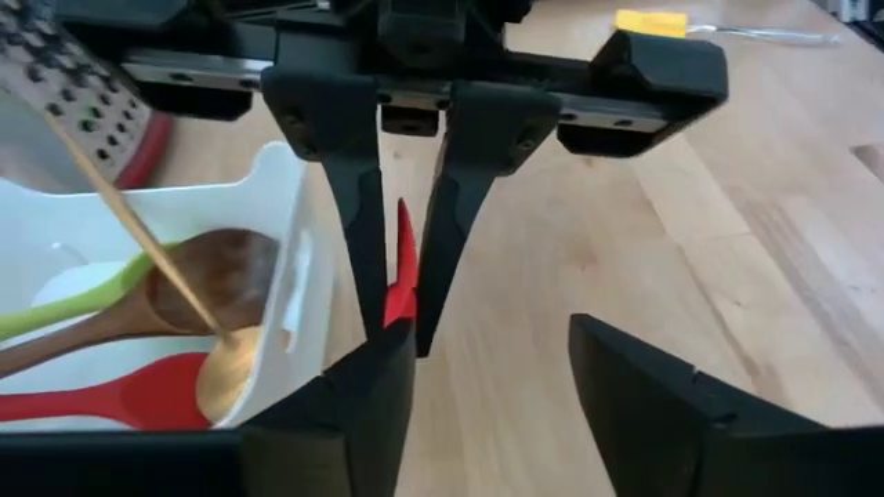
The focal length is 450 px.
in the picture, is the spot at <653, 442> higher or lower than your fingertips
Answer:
lower
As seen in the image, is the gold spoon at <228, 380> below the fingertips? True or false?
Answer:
true
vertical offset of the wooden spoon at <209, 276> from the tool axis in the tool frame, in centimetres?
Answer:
3.3 down
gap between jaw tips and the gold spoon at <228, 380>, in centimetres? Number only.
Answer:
14.2
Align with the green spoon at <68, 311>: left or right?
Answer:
left
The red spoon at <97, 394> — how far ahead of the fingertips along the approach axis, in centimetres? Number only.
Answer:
5.1
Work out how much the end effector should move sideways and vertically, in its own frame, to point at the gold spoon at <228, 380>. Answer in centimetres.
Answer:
10.6 left and 6.4 down
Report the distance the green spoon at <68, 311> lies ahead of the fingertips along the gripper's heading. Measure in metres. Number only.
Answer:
0.083
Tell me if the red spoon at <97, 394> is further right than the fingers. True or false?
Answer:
false
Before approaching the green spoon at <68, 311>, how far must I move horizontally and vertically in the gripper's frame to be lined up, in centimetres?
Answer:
18.2 left and 3.8 down
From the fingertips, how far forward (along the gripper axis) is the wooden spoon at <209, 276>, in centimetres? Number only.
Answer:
11.0
